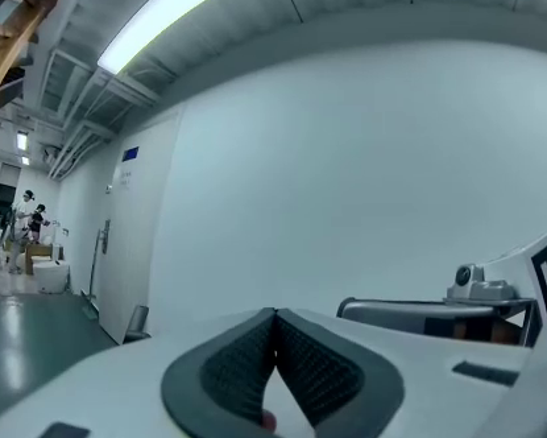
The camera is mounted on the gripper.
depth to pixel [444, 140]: 25 in.
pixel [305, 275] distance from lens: 32 in.
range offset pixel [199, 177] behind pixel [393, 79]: 17 in.
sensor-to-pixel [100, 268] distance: 67 in.
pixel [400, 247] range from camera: 26 in.
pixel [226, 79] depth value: 49 in.
